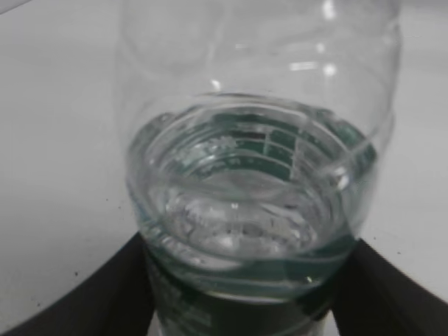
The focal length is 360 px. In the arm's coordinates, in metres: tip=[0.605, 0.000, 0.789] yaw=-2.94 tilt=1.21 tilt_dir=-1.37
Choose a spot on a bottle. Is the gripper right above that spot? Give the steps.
Bottle: pixel (258, 174)
Going straight down, the gripper lands at: (243, 306)
Offset right in the picture: about 0.009 m
Offset up in the picture: about 0.072 m
Picture right, in the arm's axes = (cos(yaw), sin(yaw)) = (cos(-2.94), sin(-2.94)) = (-0.980, -0.200)
Picture up, in the arm's axes = (-sin(yaw), cos(yaw)) = (0.200, -0.980)
Move = offset right * picture right + offset up * picture up = 0.009 * (-0.980, -0.200) + 0.072 * (0.200, -0.980) = (0.006, -0.072) m
New position = tip + move = (0.605, 0.000) + (0.006, -0.072) = (0.611, -0.072) m
Length of the move = sqrt(0.006^2 + (-0.072)^2) = 0.072 m
Lined up (within 0.02 m)? 0.072 >= 0.02, so no
